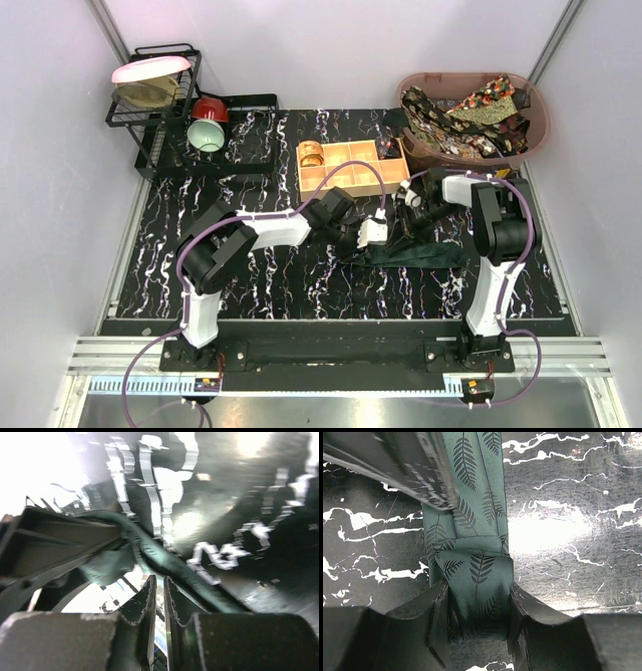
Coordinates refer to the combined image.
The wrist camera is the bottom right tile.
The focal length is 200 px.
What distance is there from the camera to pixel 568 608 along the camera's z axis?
0.156 m

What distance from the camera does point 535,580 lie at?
156mm

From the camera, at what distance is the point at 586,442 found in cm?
15.5

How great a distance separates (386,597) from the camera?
157 millimetres

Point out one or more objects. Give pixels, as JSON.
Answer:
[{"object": "green tie", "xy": [478, 572]}]

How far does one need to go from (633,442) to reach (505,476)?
0.349 feet

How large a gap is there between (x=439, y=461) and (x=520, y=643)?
0.325ft

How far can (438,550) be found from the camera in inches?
5.67

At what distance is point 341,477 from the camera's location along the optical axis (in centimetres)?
15.7

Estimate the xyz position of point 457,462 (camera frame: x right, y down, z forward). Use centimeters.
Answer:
(-1.9, -6.7, 14.3)

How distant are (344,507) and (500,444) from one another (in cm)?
13.6

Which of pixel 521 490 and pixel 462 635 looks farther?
pixel 521 490

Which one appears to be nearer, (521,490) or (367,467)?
(367,467)

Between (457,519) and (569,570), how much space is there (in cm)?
9.7

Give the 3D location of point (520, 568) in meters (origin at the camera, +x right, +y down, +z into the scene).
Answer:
(0.030, 0.012, 0.156)

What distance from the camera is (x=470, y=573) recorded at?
0.122 m

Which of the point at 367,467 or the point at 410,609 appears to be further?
the point at 367,467

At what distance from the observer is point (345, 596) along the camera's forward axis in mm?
158
